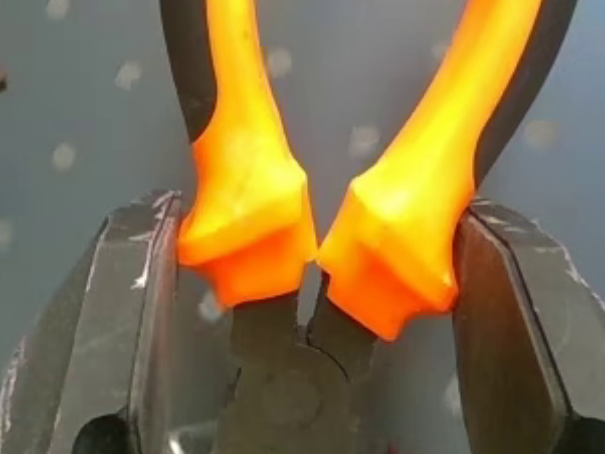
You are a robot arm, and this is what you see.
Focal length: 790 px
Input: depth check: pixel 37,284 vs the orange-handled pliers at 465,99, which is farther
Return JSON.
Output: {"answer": "pixel 37,284"}
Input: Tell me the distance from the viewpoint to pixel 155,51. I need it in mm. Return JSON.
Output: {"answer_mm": 174}
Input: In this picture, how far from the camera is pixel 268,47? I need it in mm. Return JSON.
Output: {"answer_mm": 168}
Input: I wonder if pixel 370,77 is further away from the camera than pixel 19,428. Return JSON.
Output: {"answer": true}
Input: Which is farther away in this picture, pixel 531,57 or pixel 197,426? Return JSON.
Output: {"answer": "pixel 197,426"}
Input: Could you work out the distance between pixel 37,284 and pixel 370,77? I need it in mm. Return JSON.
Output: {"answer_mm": 90}
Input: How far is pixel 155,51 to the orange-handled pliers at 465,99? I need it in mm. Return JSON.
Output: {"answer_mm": 90}
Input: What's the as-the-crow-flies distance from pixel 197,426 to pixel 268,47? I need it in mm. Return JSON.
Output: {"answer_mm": 82}
